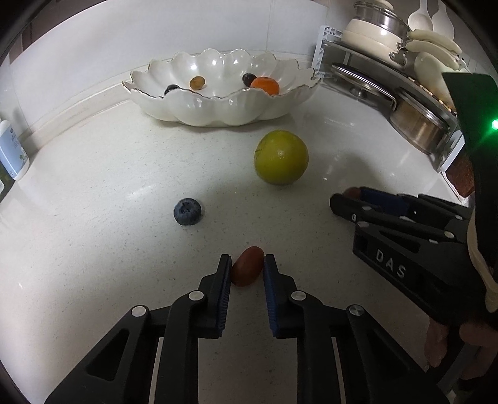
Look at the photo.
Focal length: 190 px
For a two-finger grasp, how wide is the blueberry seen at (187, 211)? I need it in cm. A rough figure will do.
The blueberry seen at (187, 211): about 2 cm.
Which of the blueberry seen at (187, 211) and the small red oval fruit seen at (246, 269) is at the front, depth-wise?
The nearer one is the small red oval fruit.
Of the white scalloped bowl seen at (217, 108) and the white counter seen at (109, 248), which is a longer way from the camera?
I think the white scalloped bowl.
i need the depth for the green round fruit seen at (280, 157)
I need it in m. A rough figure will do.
0.15 m, roughly.
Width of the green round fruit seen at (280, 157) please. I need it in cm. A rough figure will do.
5 cm wide.
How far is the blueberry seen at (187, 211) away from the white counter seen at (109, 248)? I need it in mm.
Estimated: 78 mm.
